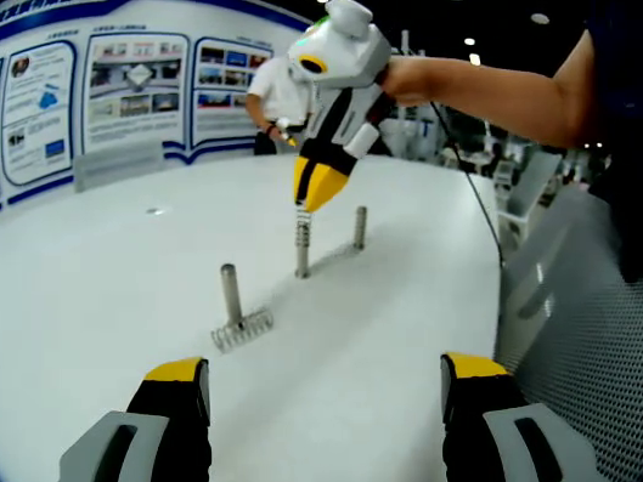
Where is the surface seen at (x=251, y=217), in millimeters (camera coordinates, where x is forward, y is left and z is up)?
(441, 124, 41)

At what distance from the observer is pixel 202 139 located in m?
2.014

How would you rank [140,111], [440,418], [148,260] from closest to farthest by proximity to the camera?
[440,418]
[148,260]
[140,111]

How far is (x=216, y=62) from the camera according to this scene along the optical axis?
1.780 metres

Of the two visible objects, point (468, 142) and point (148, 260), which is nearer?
point (148, 260)

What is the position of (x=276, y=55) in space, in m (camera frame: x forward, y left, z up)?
(2.223, 0.482, 2.006)

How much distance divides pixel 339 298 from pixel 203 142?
229.3 cm

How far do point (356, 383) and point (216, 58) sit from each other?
256.6 centimetres

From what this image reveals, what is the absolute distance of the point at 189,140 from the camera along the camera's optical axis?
191.7cm

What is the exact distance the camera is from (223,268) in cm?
17.8

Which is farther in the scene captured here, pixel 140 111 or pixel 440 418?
pixel 140 111

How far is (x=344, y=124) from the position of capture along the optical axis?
21.3cm

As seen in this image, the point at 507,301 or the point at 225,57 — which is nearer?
the point at 507,301

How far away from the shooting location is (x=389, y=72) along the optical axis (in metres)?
0.200

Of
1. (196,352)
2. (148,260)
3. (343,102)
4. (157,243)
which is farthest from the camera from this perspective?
(157,243)

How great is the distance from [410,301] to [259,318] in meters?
0.150

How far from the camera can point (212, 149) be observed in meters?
2.132

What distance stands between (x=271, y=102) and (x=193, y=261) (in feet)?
4.538

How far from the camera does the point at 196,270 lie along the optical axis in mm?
275

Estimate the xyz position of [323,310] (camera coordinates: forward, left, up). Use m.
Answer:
(0.234, -0.002, -0.064)

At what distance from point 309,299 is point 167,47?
2.343 meters

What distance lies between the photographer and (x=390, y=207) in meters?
0.553

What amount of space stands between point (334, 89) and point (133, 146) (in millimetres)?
993
